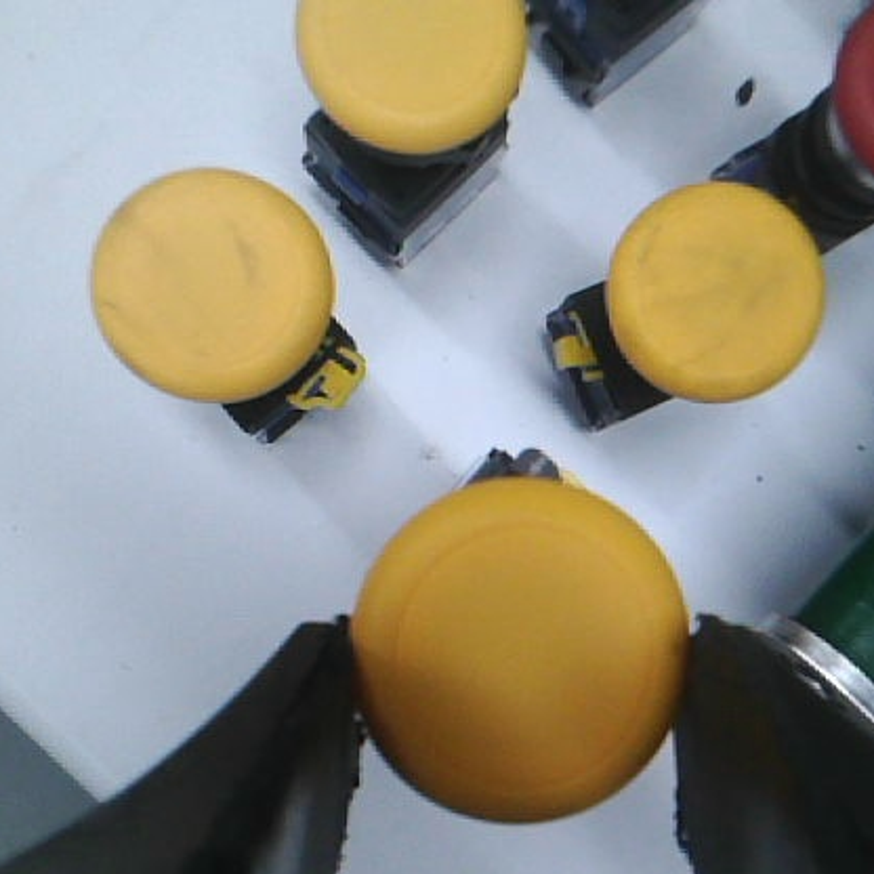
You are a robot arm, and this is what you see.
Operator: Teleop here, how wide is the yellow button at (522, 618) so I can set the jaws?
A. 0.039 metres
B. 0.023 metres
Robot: A. 0.039 metres
